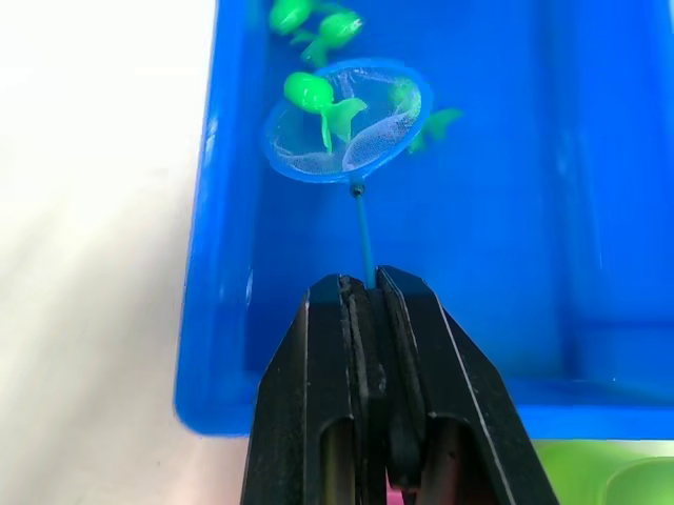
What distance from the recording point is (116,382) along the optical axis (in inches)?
7.06

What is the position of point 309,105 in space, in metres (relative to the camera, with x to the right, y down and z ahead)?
(-0.012, -0.060, 0.172)

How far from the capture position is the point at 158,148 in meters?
0.203

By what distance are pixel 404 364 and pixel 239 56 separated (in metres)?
0.136

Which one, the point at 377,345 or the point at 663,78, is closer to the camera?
the point at 377,345

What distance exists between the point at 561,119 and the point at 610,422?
0.478 ft

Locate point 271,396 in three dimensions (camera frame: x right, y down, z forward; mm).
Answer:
(-10, 21, 60)

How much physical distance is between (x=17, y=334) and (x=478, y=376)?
206 mm

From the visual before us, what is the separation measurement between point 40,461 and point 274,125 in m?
0.172

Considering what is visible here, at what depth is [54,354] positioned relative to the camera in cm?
18.1

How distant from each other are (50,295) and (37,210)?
4.2cm

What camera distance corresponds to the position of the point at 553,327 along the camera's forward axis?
186 mm

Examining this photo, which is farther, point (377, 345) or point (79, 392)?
point (79, 392)

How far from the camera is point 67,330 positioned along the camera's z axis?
0.603 ft

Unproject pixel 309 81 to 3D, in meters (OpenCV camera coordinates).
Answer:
(-0.012, -0.070, 0.171)

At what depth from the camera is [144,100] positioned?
208 mm

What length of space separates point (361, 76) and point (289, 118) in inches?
1.36

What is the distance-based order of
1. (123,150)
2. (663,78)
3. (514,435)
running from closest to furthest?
(514,435), (663,78), (123,150)

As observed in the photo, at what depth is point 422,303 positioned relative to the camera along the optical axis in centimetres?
7.2

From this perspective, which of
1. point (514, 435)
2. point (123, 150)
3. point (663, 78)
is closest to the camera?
point (514, 435)

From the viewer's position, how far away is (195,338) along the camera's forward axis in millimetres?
116

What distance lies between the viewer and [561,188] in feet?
0.644

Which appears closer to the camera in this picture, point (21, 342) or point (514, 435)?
point (514, 435)
